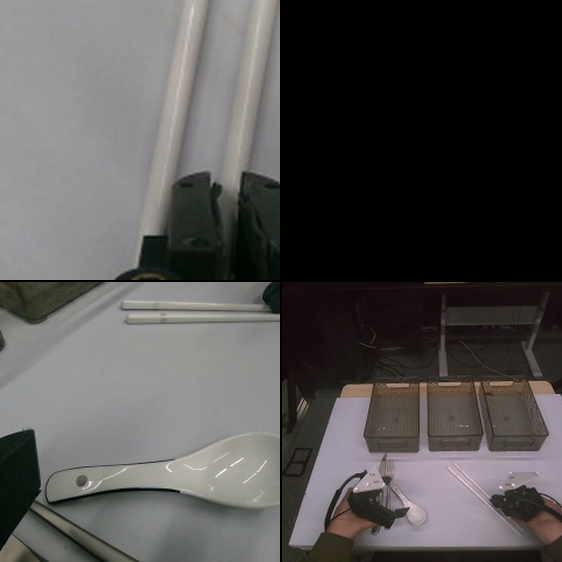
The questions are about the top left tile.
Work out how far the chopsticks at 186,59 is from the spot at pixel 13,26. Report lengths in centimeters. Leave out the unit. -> 5.1
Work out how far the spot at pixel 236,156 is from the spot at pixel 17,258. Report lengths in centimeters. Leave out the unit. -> 5.9
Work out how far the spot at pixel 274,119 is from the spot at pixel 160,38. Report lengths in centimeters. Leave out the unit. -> 4.0
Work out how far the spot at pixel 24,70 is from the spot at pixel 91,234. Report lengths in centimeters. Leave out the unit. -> 5.1
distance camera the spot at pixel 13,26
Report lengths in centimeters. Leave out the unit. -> 13.8
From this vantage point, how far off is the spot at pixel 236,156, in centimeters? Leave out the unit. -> 11.6
